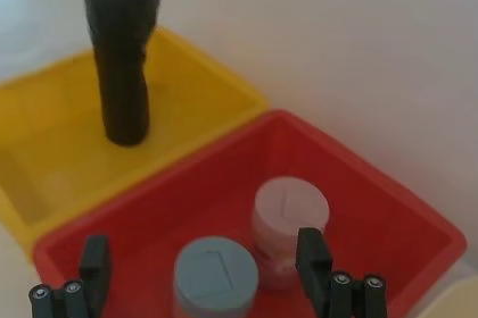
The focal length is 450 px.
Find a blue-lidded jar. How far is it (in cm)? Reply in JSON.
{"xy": [215, 284], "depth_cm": 25.7}
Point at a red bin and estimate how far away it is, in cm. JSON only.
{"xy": [364, 195], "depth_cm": 35.5}
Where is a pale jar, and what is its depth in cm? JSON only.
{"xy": [290, 218], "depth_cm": 29.7}
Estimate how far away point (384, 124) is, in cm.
41.6
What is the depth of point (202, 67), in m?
0.455
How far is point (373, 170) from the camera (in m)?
0.352
